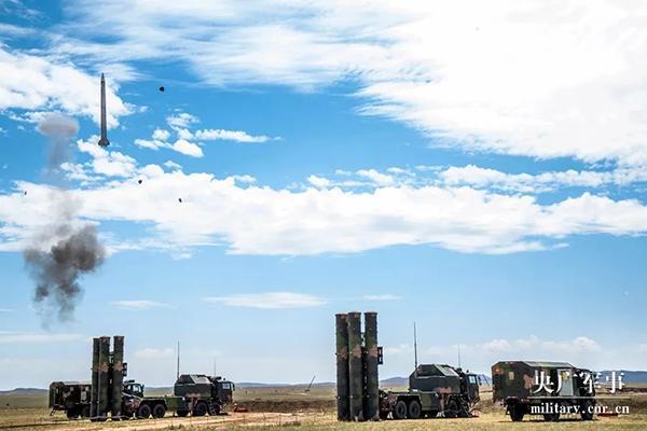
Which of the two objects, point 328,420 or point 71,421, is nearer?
point 328,420

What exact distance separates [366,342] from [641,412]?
16835 mm

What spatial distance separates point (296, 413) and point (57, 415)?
17.9 meters

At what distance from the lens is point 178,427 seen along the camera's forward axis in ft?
130

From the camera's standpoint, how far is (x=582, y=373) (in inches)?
1634

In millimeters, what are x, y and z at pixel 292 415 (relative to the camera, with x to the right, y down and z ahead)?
(-1877, 12220, 51781)

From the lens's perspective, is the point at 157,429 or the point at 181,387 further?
the point at 181,387

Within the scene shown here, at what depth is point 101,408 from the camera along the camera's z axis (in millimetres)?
50531

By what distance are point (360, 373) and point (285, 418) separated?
888 centimetres

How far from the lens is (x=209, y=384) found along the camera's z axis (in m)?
55.6

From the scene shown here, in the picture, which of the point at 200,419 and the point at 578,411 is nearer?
the point at 578,411

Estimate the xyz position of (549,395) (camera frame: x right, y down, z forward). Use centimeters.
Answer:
(1068, 854, 4006)

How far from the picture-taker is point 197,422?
44625mm

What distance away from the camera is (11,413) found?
72.8 m

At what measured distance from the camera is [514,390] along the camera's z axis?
131 feet

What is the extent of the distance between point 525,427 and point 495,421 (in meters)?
5.58

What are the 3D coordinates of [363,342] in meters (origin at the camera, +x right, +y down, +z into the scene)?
(1.97, 6.18, 41.31)

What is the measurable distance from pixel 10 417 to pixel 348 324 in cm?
3193

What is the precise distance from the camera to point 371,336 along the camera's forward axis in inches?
1624

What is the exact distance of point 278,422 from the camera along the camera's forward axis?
41562 millimetres

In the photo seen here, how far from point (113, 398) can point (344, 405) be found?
16605 millimetres
